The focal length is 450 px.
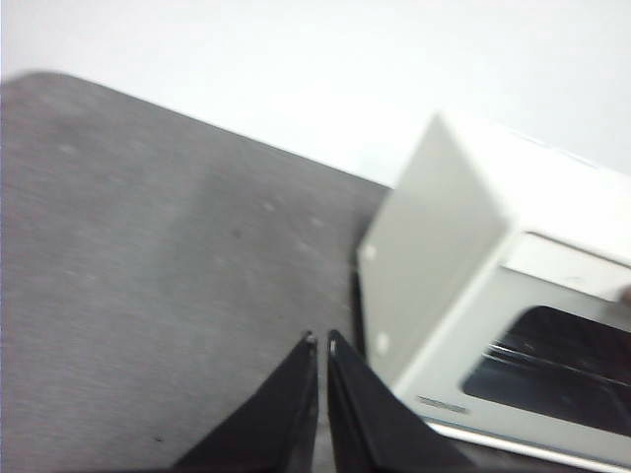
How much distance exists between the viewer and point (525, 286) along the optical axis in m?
0.254

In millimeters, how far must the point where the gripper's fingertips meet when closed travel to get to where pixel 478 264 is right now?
153

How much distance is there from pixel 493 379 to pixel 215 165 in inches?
17.15

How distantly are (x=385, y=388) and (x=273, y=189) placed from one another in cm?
52.6

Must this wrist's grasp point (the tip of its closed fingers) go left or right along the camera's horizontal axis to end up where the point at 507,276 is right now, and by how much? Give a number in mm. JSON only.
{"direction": "right", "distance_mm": 102}

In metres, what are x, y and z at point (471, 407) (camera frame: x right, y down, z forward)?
(0.105, 0.121, 0.318)

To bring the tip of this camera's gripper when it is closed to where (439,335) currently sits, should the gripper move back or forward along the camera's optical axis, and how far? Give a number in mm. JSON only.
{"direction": "forward", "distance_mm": 153}

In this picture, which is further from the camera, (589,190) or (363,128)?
(363,128)

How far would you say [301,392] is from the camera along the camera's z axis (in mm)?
87

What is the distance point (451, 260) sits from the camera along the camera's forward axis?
0.915 ft

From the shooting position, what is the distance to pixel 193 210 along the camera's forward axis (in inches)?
19.40

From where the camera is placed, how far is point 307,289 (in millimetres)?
453

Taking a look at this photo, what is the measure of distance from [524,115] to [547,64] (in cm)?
7.6

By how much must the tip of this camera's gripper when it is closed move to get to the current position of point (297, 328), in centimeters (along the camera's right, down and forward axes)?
(-2.4, 5.3, 27.7)

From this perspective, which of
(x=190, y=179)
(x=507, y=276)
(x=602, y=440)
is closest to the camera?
(x=507, y=276)

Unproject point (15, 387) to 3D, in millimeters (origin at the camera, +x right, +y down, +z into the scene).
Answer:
(-186, 91, 271)

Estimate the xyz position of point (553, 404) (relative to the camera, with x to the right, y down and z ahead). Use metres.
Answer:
(0.162, 0.118, 0.316)

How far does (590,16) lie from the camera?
60.6 centimetres

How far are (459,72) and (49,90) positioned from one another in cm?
56.4

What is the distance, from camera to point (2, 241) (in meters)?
0.358

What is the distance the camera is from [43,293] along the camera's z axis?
0.334 metres

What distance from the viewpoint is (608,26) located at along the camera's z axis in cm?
61.3

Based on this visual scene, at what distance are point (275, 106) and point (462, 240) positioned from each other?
0.479m

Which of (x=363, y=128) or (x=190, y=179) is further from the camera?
(x=363, y=128)

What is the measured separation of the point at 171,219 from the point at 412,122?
1.328 feet

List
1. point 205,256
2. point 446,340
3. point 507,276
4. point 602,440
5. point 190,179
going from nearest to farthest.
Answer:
1. point 507,276
2. point 446,340
3. point 602,440
4. point 205,256
5. point 190,179

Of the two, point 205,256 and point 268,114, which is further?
point 268,114
